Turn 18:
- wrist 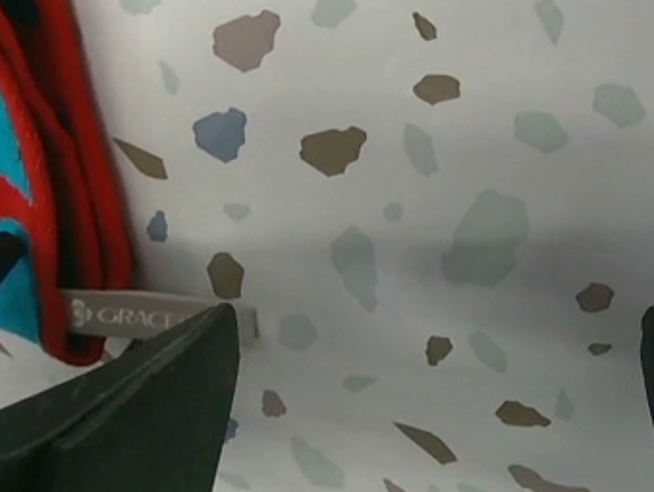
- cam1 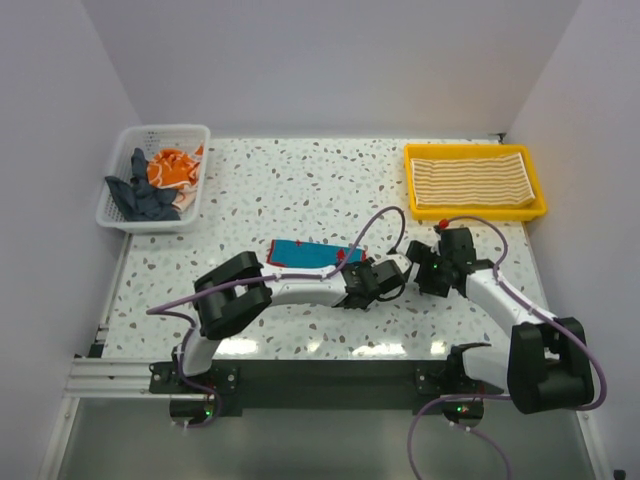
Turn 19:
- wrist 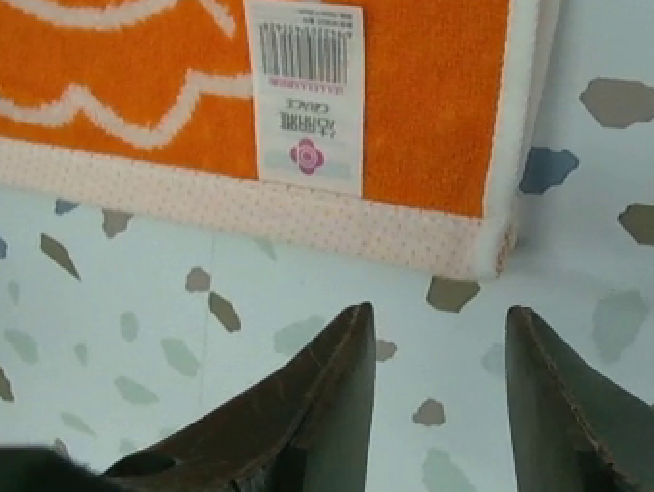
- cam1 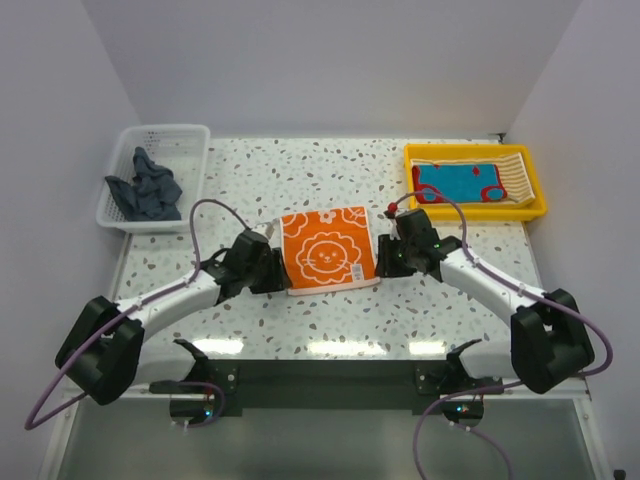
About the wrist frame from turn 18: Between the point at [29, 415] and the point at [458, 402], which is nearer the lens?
point at [29, 415]
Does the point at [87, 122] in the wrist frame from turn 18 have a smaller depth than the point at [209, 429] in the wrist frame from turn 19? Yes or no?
No.
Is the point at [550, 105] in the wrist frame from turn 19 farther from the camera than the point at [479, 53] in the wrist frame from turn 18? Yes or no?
Yes.
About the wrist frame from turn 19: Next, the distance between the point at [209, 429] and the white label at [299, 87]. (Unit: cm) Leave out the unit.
11.9
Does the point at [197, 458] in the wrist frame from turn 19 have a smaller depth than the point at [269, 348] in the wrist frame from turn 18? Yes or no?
Yes.
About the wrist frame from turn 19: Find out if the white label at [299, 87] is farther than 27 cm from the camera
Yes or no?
No.
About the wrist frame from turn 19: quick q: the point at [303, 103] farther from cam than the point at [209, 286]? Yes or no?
No.
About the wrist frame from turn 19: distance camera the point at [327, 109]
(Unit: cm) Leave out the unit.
19.1
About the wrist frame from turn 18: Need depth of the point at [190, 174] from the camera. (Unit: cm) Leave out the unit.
20.2
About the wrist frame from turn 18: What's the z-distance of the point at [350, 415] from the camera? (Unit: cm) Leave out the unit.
21.0
